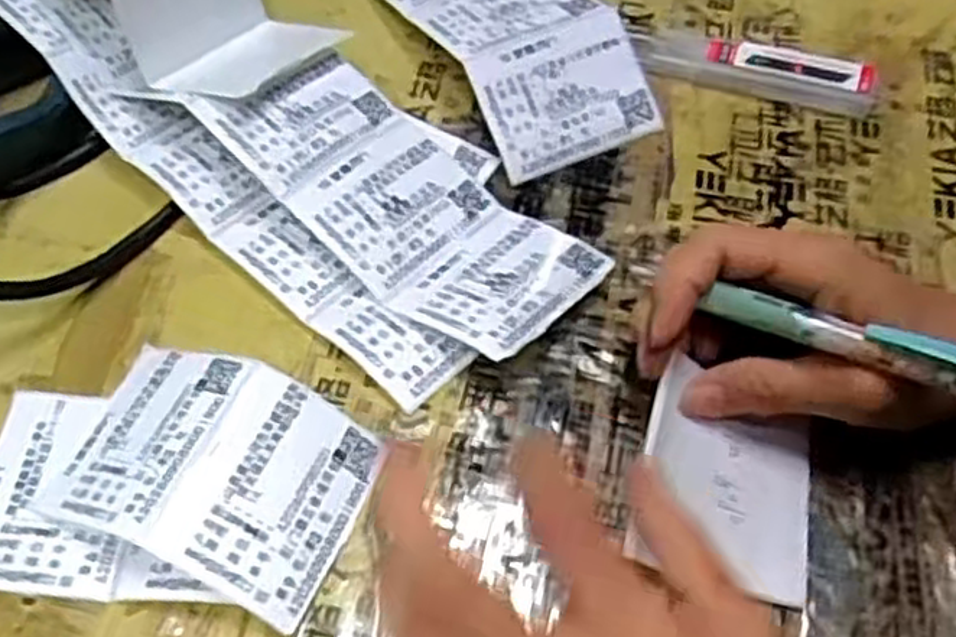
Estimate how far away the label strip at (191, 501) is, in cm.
35.8
